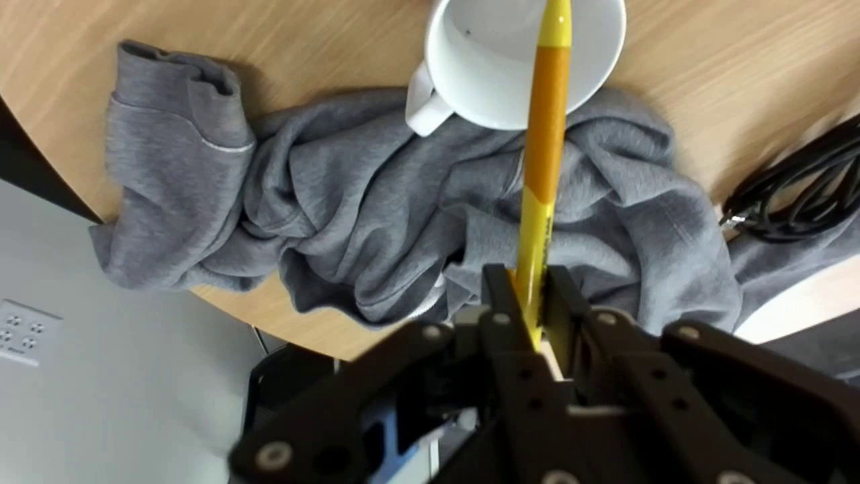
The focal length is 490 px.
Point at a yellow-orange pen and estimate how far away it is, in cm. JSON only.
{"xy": [545, 128], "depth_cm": 14.0}
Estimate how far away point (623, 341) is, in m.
0.117
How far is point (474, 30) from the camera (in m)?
0.301
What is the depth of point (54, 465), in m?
1.099
